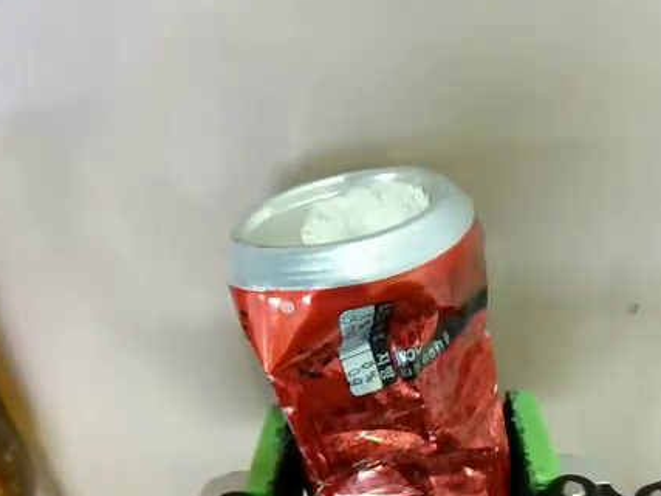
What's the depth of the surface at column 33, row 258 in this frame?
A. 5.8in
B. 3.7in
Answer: A.
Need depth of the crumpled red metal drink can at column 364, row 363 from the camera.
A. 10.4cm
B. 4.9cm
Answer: A.
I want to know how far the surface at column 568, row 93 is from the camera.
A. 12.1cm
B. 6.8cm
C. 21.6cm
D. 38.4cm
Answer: A.
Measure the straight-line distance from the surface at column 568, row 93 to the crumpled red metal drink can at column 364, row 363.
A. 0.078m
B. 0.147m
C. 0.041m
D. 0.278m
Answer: A.
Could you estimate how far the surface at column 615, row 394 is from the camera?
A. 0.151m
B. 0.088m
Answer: A.
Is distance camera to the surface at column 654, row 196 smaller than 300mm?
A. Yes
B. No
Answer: A.
